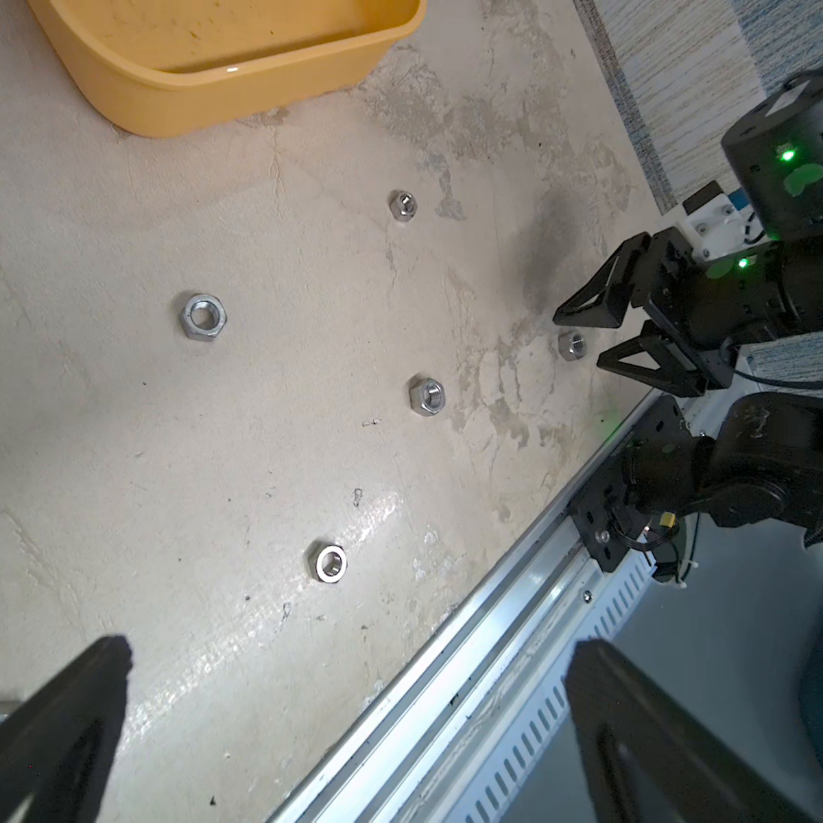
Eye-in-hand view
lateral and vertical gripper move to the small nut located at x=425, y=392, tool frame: 50 mm to the right, then 63 mm down.
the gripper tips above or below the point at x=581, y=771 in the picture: Above.
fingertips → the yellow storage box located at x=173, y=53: 333 mm.
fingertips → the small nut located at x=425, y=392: 259 mm.
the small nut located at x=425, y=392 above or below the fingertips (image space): Above.
